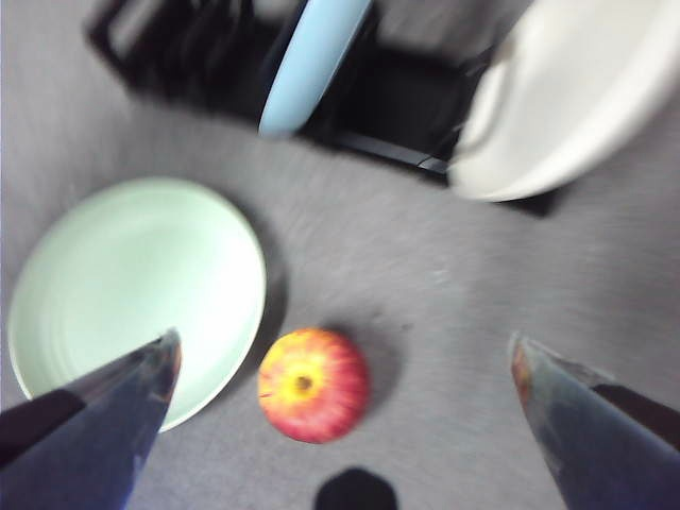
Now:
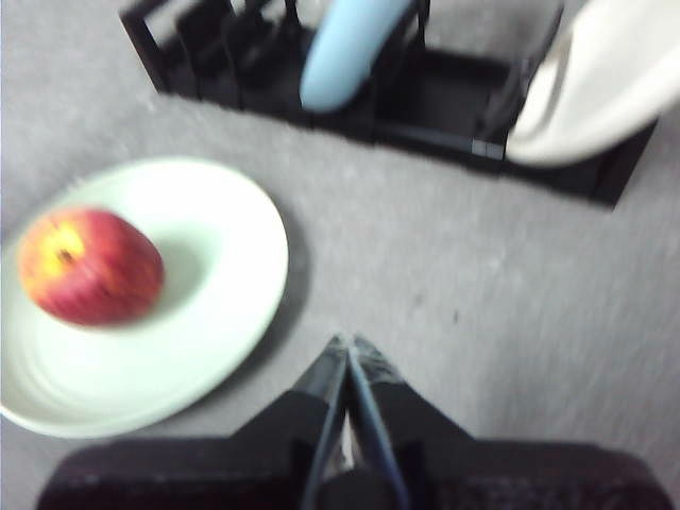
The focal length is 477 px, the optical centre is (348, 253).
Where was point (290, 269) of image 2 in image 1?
[269, 282]
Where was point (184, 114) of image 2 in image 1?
[158, 119]
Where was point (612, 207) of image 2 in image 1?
[542, 216]
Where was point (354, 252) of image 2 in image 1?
[322, 265]
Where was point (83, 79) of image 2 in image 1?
[55, 79]
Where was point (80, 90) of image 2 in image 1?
[54, 93]
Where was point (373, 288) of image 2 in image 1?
[339, 299]
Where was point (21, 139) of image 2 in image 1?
[10, 152]
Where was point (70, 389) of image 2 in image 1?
hidden
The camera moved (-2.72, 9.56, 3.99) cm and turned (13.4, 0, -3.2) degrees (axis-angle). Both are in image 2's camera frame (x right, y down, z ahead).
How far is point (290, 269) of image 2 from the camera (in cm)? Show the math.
Match in image 1: (269, 282)
Lens distortion: small
Without the rotation = (269, 282) rotated by (-13.4, 0, 3.2) degrees = (261, 393)
Shift in y = 393 − 269 = 124 px
Pixels from centre = 393 − 253 = 140 px
Depth = (focal length × move down − pixels from centre × move ahead) / shift = (477 × 9.56 − 140 × 3.99) / 124 = (4560.12 − 558.6) / 124 = 4001.52 / 124 = 32.3 cm
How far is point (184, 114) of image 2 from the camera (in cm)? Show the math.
Match in image 1: (158, 119)
Lens distortion: small
Without the rotation = (158, 119) rotated by (-13.4, 0, 3.2) degrees = (170, 224)
Shift in y = 224 − 114 = 110 px
Pixels from centre = 224 − 253 = -29 px
Depth = (focal length × move down − pixels from centre × move ahead) / shift = (477 × 9.56 − (-29) × 3.99) / 110 = (4560.12 − (-115.71)) / 110 = 4675.83 / 110 = 42.5 cm
